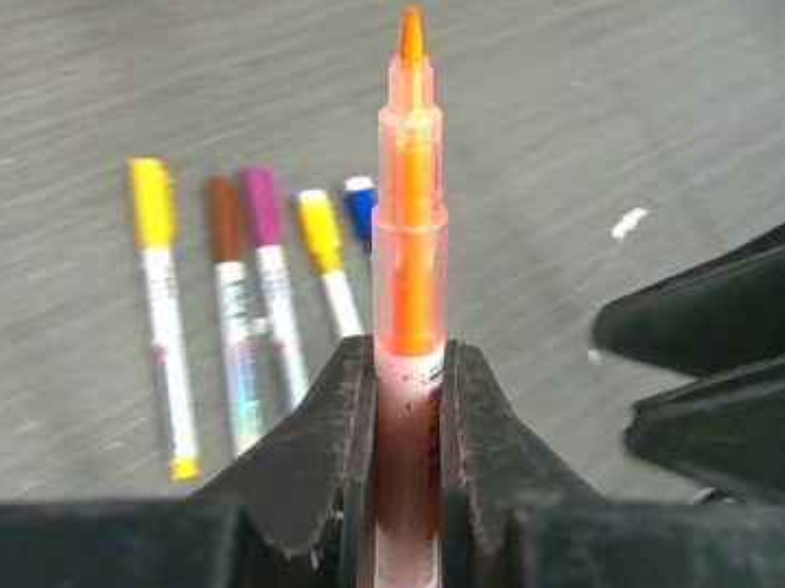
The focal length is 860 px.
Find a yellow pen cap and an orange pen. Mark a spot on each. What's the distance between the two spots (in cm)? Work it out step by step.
Yellow pen cap: at (154, 204), depth ≈ 38.0 cm
Orange pen: at (409, 215), depth ≈ 10.8 cm
Difference across the image ≈ 11.6 cm
Depth difference = 38.0 - 10.8 = 27.2 cm
Straight-line distance = √(difference across the image² + depth difference²) = √(11.6² + 27.2²) = 29.6 cm
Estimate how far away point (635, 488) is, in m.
0.451
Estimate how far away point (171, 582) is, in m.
0.039
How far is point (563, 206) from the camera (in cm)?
49.2
